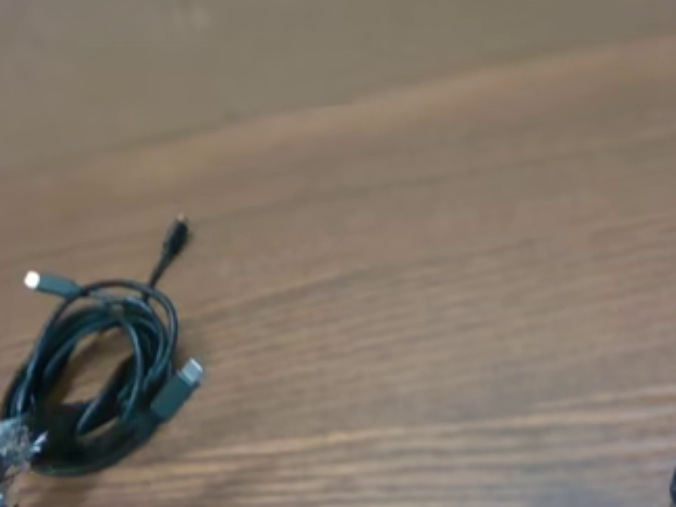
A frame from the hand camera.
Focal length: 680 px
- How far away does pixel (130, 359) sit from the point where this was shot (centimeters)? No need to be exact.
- I'd say 38 centimeters.
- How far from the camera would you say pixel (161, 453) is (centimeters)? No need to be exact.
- 35 centimeters.
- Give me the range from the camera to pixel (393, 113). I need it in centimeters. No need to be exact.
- 58 centimeters.
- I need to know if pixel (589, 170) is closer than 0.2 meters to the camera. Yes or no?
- No
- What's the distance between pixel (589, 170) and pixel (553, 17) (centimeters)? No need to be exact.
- I'd say 20 centimeters.
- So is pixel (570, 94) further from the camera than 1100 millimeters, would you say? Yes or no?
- No
